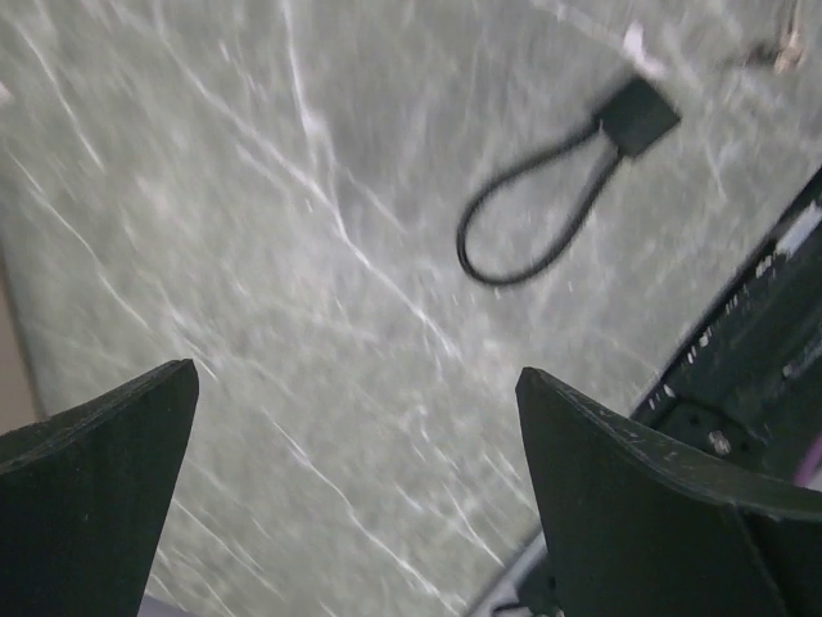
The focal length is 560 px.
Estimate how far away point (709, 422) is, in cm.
35.4
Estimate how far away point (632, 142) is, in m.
0.291
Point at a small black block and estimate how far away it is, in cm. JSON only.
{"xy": [636, 116], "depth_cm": 28.7}
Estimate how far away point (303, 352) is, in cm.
36.5
